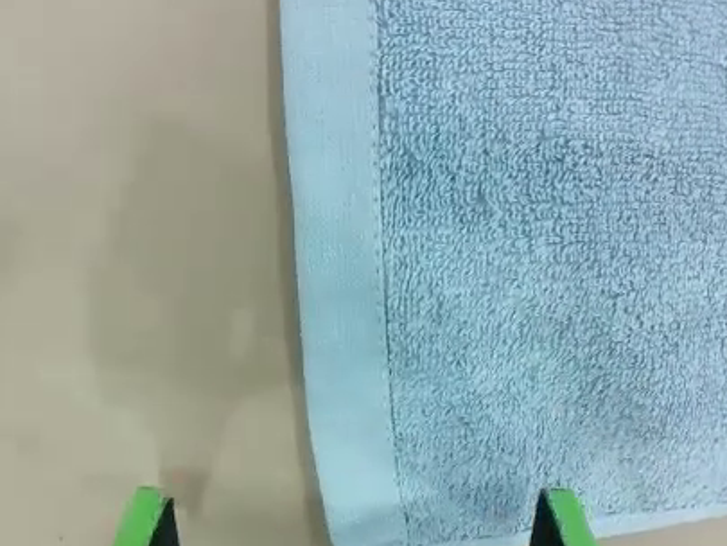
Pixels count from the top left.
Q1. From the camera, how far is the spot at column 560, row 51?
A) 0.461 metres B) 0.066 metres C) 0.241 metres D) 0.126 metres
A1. D)

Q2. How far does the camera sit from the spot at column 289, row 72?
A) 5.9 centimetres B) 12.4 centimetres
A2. B)

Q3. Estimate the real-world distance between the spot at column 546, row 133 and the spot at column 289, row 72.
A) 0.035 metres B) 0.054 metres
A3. B)

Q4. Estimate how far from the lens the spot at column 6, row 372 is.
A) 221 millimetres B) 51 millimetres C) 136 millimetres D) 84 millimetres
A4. C)

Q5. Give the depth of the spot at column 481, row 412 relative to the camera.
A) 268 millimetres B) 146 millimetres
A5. B)

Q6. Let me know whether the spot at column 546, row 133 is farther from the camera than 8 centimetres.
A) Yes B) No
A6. A)

